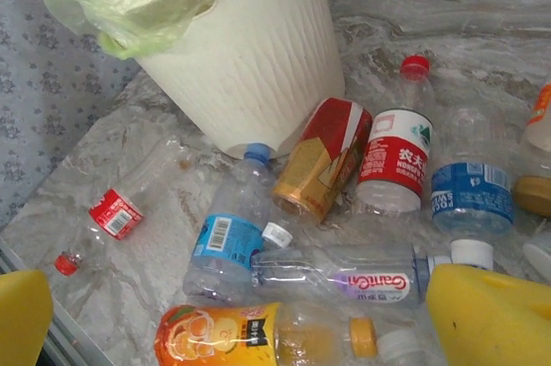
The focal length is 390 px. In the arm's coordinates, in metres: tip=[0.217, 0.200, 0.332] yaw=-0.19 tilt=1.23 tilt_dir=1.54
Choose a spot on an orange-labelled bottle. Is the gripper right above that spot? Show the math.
Orange-labelled bottle: pixel (234, 337)
Going straight down, the gripper lands: below the image
Offset right in the image: about -0.118 m
Offset up in the image: about 0.069 m
Image right, in the arm's axes = (cos(yaw), sin(yaw)) = (cos(-0.19), sin(-0.19)) = (0.982, -0.189)
Image up, in the arm's axes = (-sin(yaw), cos(yaw)) = (0.189, 0.982)
Move = offset right * image right + offset up * image up = -0.118 * (0.982, -0.189) + 0.069 * (0.189, 0.982) = (-0.103, 0.090) m
Goal = tip + move = (0.217, 0.200) + (-0.103, 0.090) = (0.114, 0.290) m
Distance to move = sqrt((-0.103)^2 + 0.090^2) = 0.137 m
Lined up (within 0.02 m)? 0.137 >= 0.02, so no
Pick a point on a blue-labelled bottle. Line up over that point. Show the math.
Blue-labelled bottle: pixel (229, 239)
Going straight down, the gripper lands: below the image
Offset right in the image: about -0.119 m
Offset up in the image: about 0.162 m
Image right, in the arm's axes = (cos(yaw), sin(yaw)) = (cos(-0.19), sin(-0.19)) = (0.982, -0.189)
Image up, in the arm's axes = (-sin(yaw), cos(yaw)) = (0.189, 0.982)
Move = offset right * image right + offset up * image up = -0.119 * (0.982, -0.189) + 0.162 * (0.189, 0.982) = (-0.086, 0.182) m
Goal = tip + move = (0.217, 0.200) + (-0.086, 0.182) = (0.131, 0.382) m
Distance to move = sqrt((-0.086)^2 + 0.182^2) = 0.201 m
Lined up before moving (within 0.02 m)? 0.201 >= 0.02, so no
